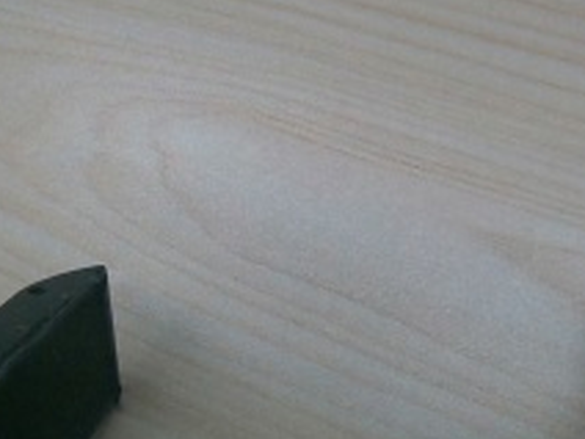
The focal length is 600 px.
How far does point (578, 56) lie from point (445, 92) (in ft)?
0.11

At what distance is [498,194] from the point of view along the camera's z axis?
0.12 meters

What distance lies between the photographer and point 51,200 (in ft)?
0.40

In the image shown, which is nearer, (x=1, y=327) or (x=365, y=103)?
(x=1, y=327)

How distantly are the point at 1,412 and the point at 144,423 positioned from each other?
3.7 cm

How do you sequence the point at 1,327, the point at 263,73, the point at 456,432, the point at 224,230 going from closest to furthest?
1. the point at 1,327
2. the point at 456,432
3. the point at 224,230
4. the point at 263,73

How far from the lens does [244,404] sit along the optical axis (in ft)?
0.32

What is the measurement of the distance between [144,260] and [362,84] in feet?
0.20

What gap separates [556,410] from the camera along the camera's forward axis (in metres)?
0.09

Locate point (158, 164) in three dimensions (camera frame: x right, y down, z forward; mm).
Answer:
(-27, -11, 124)

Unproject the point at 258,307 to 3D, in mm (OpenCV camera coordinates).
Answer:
(-6, 16, 106)

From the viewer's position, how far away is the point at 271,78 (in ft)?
0.44

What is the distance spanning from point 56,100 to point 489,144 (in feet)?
0.30

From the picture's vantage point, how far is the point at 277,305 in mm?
106

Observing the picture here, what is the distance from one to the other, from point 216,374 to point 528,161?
0.07 metres

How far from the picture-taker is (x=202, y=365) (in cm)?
10.1

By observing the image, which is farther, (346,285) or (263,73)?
(263,73)

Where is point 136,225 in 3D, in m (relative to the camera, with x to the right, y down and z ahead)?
(-0.030, 0.001, 0.117)

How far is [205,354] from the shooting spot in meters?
0.10

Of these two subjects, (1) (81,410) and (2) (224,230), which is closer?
(1) (81,410)

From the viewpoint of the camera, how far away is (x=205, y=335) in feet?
0.34

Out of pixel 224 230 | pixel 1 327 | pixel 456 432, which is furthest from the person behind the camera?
pixel 224 230

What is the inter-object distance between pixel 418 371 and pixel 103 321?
51 millimetres
